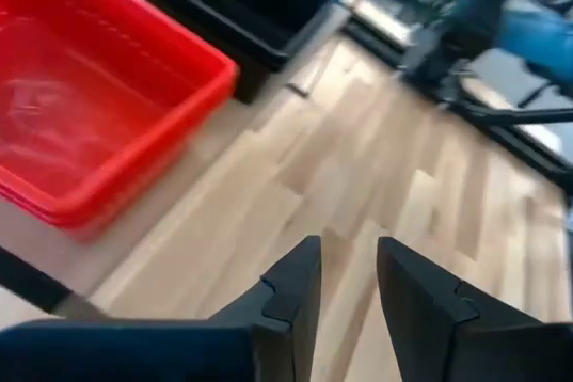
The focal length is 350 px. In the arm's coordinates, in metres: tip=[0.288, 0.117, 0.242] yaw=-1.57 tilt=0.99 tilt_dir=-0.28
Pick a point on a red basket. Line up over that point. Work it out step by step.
Red basket: pixel (104, 81)
Spot straight below the gripper: (223, 362)
Error right in the image ≈ -0.124 m
Error up in the image ≈ 0.138 m
Image right, in the arm's axes = (cos(yaw), sin(yaw)) = (cos(-1.57), sin(-1.57)) = (0.001, -1.000)
Image up, in the arm's axes = (-sin(yaw), cos(yaw)) = (1.000, 0.001)
Move = error right × image right + error up × image up = -0.124 × (0.001, -1.000) + 0.138 × (1.000, 0.001) = (0.138, 0.124) m
Target = tip + move = (0.288, 0.117) + (0.138, 0.124) = (0.426, 0.241) m
Distance to move = √(0.138² + 0.124²) = 0.186 m
Lined up already (within 0.02 m)? 0.186 ≥ 0.02, so no
